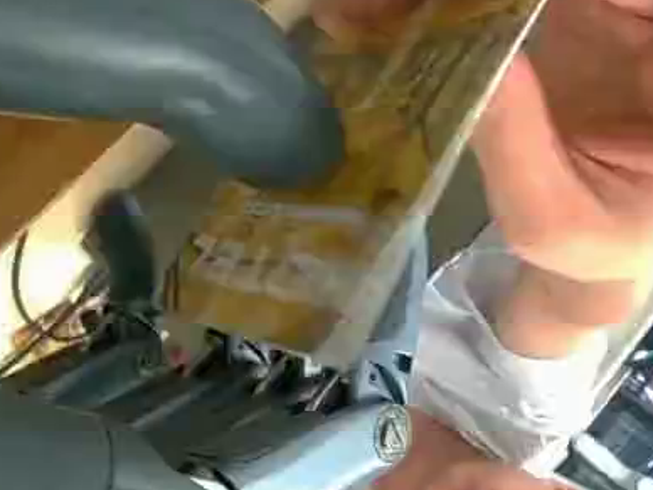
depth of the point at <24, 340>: 56cm.
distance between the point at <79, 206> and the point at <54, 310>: 10cm.
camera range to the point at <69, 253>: 54cm.
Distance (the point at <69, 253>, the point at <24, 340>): 8cm.
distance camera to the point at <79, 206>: 51cm.
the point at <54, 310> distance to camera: 56cm.
